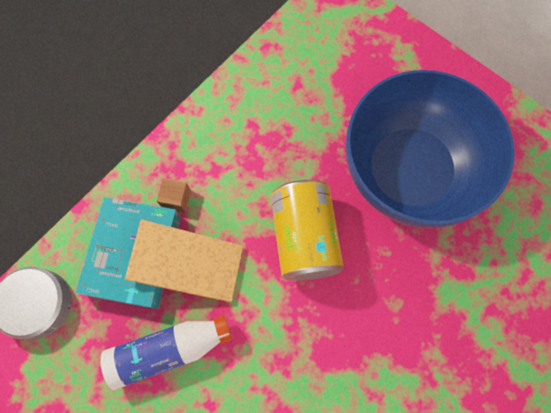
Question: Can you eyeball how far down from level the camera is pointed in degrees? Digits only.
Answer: 74

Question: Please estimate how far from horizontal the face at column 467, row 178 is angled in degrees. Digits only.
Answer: 42

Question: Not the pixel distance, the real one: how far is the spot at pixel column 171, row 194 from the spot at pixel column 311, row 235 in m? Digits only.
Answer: 0.188

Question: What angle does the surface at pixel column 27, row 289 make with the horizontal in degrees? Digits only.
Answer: 0

